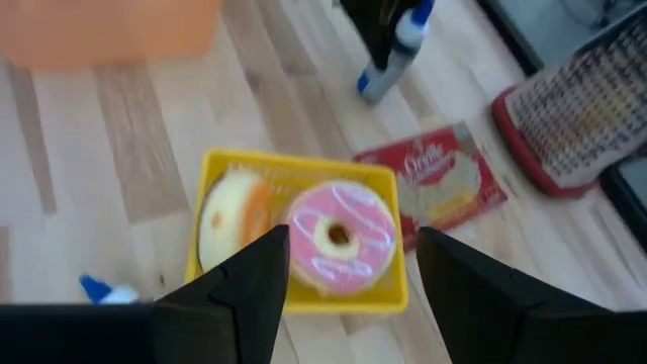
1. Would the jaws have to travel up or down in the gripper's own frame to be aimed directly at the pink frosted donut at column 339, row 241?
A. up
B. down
B
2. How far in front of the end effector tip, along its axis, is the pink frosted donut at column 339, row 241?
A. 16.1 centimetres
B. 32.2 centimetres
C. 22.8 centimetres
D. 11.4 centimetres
D
